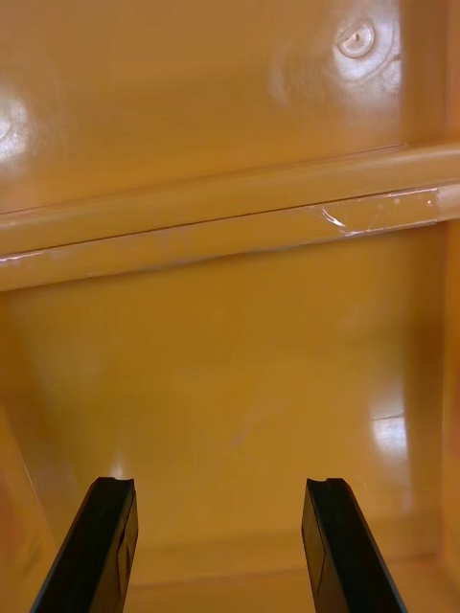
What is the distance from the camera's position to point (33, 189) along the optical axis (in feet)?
0.712

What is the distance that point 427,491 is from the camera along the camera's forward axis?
27.9cm

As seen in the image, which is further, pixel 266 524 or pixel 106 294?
pixel 266 524

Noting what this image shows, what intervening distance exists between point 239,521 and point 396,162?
0.267m

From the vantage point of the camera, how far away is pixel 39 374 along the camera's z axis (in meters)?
0.252

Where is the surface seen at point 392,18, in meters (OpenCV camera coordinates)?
(0.088, -0.148, 0.193)

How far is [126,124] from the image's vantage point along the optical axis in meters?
0.207

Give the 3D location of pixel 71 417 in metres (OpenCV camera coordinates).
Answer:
(-0.104, 0.077, 0.261)

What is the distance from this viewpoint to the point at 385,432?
0.866 ft

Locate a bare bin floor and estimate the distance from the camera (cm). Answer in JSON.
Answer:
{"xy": [231, 383], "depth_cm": 25.3}

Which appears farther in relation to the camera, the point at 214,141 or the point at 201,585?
the point at 201,585

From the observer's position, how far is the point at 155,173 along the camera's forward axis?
21.4cm

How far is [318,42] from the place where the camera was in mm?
195

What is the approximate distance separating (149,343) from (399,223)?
0.160 m

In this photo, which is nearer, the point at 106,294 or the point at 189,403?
the point at 106,294

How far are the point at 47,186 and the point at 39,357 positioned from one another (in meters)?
0.110

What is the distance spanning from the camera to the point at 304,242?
0.162 m

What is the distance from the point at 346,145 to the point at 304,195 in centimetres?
7.8
